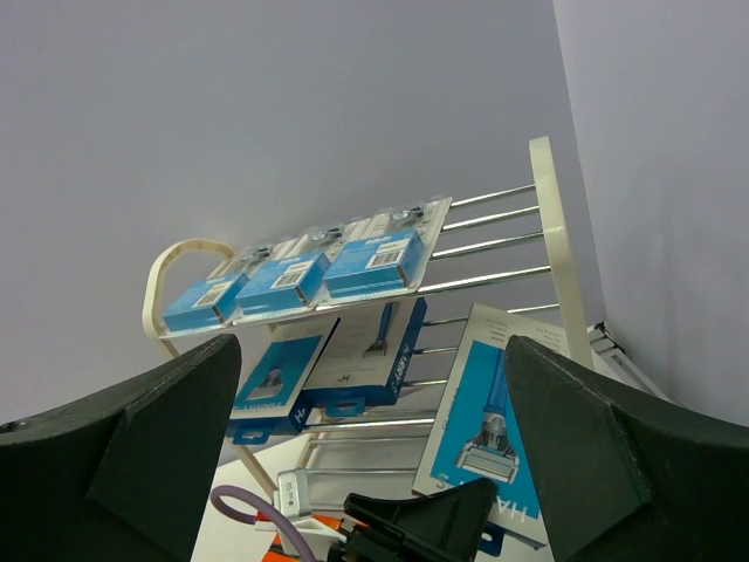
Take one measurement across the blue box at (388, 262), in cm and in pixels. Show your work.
True span ≈ 9.5 cm
Opposite edges: (324, 275), (424, 255)
Apparent span = √((424 - 324)² + (275 - 255)²) = 102 px
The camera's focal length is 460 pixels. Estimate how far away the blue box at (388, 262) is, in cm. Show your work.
Depth = focal length × true span / apparent span = 460 × 9.5 / 102 = 42.8 cm
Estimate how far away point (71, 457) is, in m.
0.069
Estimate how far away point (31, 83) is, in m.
0.565
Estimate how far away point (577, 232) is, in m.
0.716
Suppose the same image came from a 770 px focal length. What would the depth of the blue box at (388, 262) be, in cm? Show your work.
Depth = focal length × true span / apparent span = 770 × 9.5 / 102 = 71.7 cm
